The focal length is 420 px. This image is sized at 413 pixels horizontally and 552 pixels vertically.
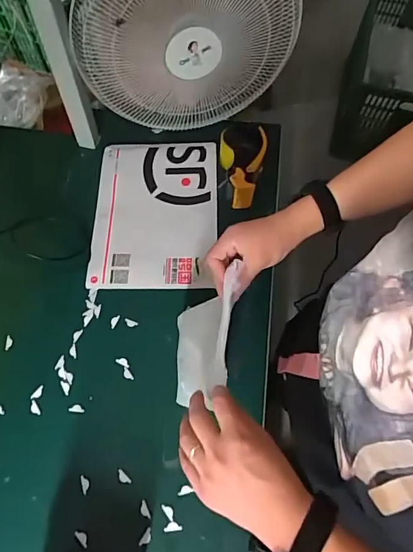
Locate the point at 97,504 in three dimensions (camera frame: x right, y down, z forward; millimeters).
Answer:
(-164, 332, 660)

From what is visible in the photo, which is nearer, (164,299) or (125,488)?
(125,488)

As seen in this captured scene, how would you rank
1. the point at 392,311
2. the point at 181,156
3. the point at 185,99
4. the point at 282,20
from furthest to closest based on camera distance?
the point at 181,156
the point at 185,99
the point at 282,20
the point at 392,311

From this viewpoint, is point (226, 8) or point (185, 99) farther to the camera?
point (185, 99)

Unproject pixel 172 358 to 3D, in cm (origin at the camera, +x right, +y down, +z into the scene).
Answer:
(-6.1, 13.5, 73.8)

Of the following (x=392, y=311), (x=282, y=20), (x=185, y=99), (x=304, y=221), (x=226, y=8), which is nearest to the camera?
(x=392, y=311)

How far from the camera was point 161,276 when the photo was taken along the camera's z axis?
0.783 metres

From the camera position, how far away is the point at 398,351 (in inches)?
13.62

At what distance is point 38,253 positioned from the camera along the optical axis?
0.764m

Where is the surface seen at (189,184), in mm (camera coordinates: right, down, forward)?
(-36, -191, 854)

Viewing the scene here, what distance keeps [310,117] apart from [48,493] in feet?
5.949

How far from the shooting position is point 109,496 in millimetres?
665

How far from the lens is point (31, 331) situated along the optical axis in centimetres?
74.6

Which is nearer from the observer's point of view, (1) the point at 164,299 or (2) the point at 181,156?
(1) the point at 164,299

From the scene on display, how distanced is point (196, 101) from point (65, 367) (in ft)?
1.783

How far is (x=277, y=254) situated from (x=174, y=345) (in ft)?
0.956

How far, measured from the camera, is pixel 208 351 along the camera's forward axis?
1.800 feet

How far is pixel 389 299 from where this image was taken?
1.190ft

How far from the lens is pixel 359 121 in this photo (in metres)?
1.654

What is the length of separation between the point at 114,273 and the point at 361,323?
50.5 cm

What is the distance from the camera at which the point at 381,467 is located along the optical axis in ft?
1.232

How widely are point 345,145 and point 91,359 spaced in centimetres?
143.9

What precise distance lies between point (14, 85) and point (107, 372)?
0.815m
